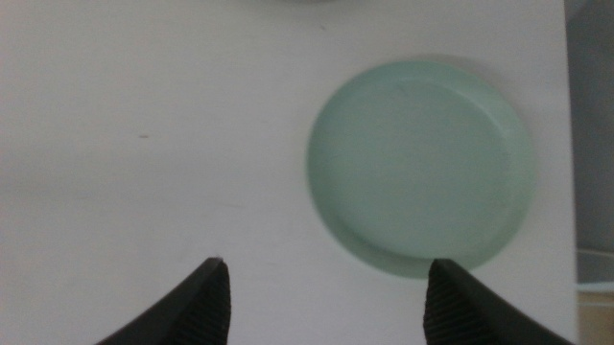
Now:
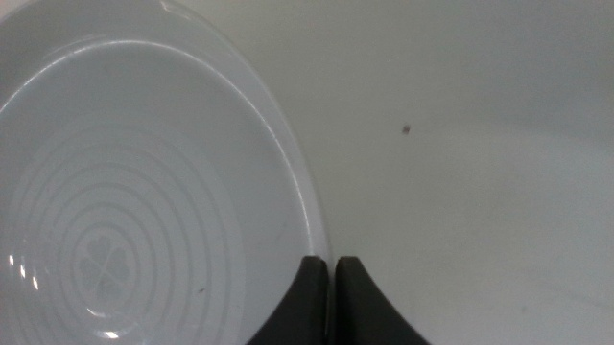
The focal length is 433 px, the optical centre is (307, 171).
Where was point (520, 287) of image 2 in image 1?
[203, 214]
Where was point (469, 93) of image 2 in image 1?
[173, 124]
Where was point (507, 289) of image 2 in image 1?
[197, 216]
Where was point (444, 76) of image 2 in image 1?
[160, 117]
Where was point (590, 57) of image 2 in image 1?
[225, 106]
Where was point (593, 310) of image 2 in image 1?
[236, 218]
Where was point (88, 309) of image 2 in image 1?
out of view
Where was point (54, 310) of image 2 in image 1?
out of view
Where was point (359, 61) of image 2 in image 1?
[115, 112]
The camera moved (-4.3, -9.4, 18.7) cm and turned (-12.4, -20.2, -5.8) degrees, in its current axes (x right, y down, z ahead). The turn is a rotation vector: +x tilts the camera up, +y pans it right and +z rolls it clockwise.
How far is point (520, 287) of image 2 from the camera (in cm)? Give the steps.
Match in image 1: (203, 214)
Lens distortion: small
Corrected for the turn = (203, 214) rotated by (12.4, 20.2, 5.8) degrees = (359, 116)
Disparity in y = 116 − 287 = -171 px
Pixels from centre = 116 − 171 = -55 px
Depth = (focal length × move down − pixels from centre × move ahead) ÷ disparity = (433 × (-9.4) − (-55) × 18.7) ÷ (-171) = (-4070.2 − (-1028.5)) ÷ (-171) = -3041.7 ÷ (-171) = 17.8 cm
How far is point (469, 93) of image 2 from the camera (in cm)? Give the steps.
Match in image 1: (173, 124)
Lens distortion: small
Corrected for the turn = (173, 124) rotated by (12.4, 20.2, 5.8) degrees = (338, 23)
Disparity in x = 338 − 469 = -131 px
Pixels from centre = 338 − 307 = 31 px
Depth = (focal length × move right − pixels from centre × move ahead) ÷ disparity = (433 × (-4.3) − 31 × 18.7) ÷ (-131) = (-1861.9 − 579.7) ÷ (-131) = -2441.6 ÷ (-131) = 18.6 cm
